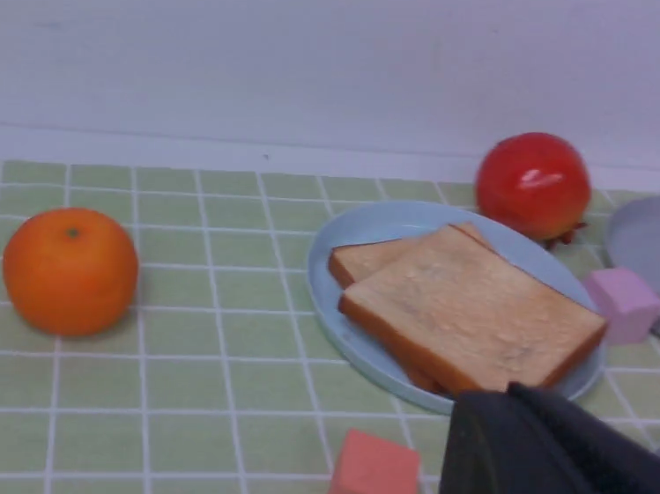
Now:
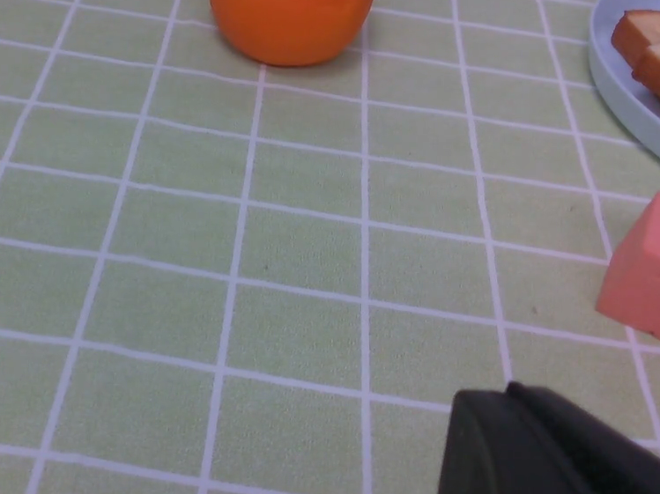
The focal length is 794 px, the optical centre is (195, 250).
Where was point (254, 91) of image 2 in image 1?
[51, 362]
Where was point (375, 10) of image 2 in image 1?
[145, 269]
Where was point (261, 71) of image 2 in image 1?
[56, 341]
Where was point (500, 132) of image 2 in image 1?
[247, 369]
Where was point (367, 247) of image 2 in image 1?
out of view
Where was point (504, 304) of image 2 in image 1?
out of view
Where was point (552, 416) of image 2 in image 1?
on the gripper
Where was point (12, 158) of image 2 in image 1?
out of view
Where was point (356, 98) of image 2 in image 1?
[135, 354]
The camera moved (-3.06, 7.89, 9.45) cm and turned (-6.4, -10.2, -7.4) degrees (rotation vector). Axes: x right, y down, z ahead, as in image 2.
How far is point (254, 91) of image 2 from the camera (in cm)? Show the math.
In image 1: (51, 362)
Lens distortion: small
With the camera's turn undone = (51, 362) rotated by (6.4, 10.2, 7.4) degrees = (187, 262)
Shift in y = 262 - 91 = 171 px
Pixels from centre = 262 - 250 = 12 px
Depth = (focal length * move down - pixels from centre * move ahead) / shift = (794 * 7.89 - 12 * 9.45) / 171 = (6264.66 - 113.4) / 171 = 6151.26 / 171 = 36.0 cm
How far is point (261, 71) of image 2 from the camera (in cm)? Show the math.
In image 1: (56, 341)
Lens distortion: small
With the camera's turn undone = (56, 341) rotated by (6.4, 10.2, 7.4) degrees = (194, 242)
Shift in y = 242 - 71 = 171 px
Pixels from centre = 242 - 250 = -8 px
Depth = (focal length * move down - pixels from centre * move ahead) / shift = (794 * 7.89 - (-8) * 9.45) / 171 = (6264.66 - (-75.6)) / 171 = 6340.26 / 171 = 37.1 cm
